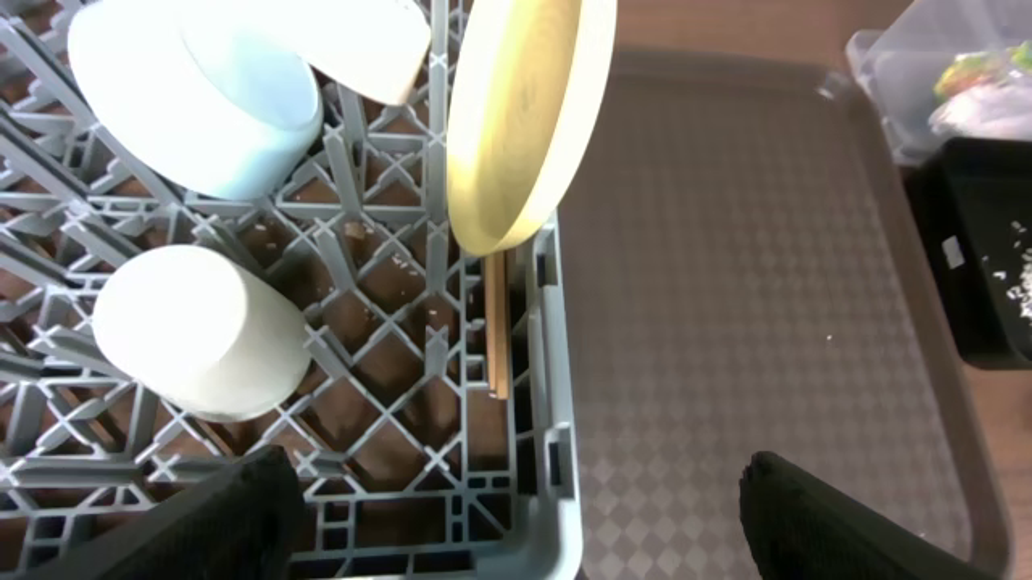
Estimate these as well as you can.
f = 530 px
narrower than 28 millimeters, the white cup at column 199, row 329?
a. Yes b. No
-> b.
